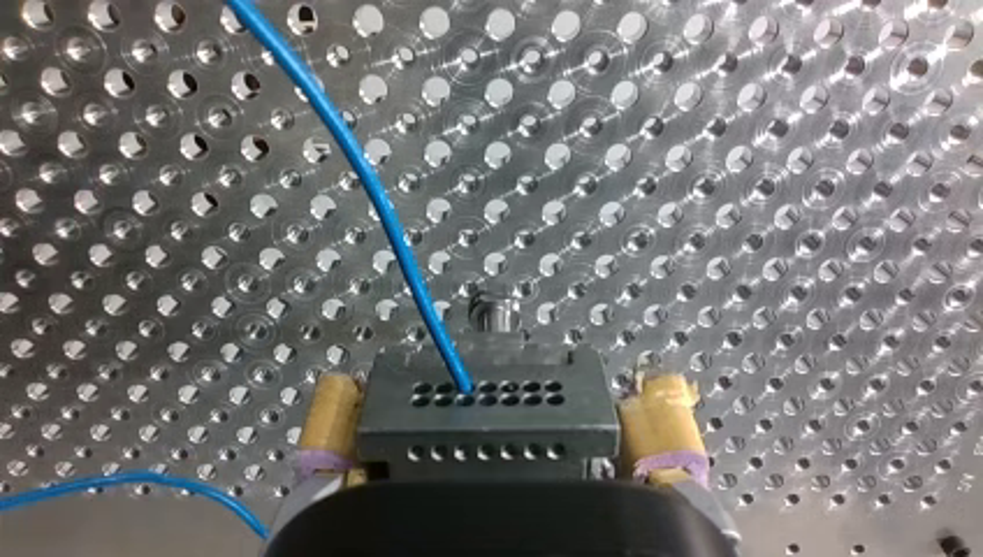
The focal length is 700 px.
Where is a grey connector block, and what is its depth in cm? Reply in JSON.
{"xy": [488, 407], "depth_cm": 12.3}
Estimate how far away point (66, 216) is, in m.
0.24
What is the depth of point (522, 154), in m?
0.23
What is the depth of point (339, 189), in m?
0.24
